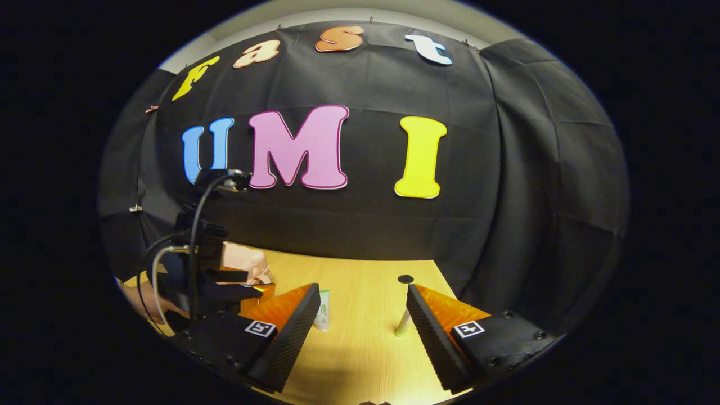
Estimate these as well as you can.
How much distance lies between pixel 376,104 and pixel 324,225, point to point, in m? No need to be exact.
About 0.51 m, straight-line.
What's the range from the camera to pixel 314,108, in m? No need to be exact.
It's about 0.50 m away.
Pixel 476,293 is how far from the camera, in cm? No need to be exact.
64 cm.
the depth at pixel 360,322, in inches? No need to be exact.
Depth: 14 in.
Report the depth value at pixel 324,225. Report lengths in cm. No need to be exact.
Around 64 cm.
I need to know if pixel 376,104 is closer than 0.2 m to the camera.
No
